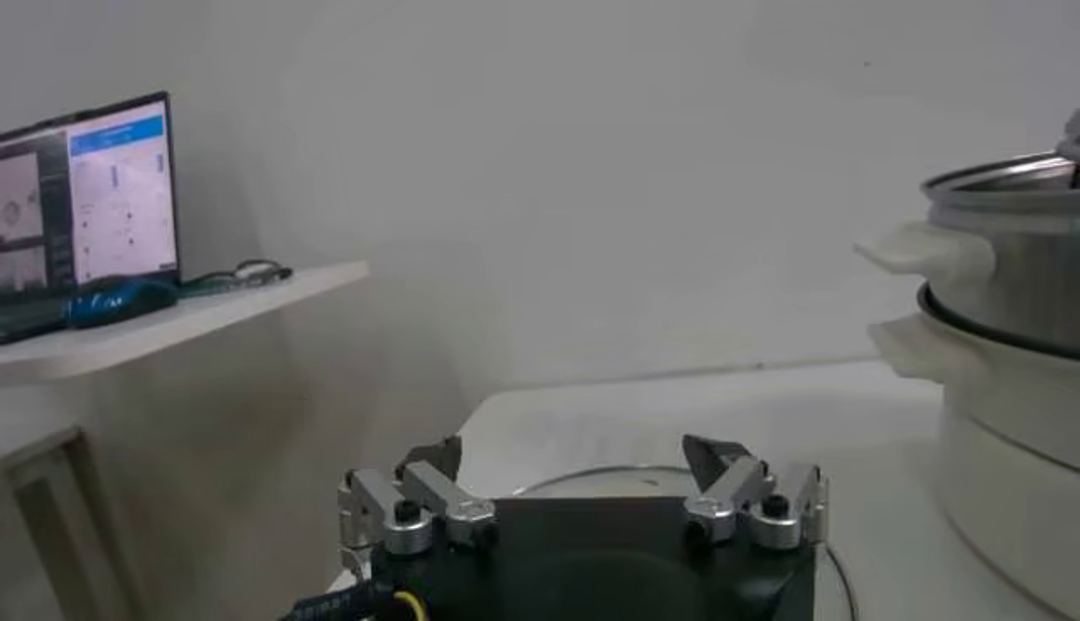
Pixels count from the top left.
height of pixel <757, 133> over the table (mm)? 273 mm.
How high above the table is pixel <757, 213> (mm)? 184 mm.
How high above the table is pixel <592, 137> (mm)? 303 mm.
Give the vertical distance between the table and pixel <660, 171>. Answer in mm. 250 mm.
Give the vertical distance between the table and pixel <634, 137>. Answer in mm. 293 mm.
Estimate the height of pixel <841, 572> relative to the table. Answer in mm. 0 mm.
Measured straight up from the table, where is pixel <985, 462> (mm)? 71 mm.
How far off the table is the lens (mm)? 263 mm.
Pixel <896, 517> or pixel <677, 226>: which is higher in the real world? Pixel <677, 226>.
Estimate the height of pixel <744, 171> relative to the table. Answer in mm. 234 mm.
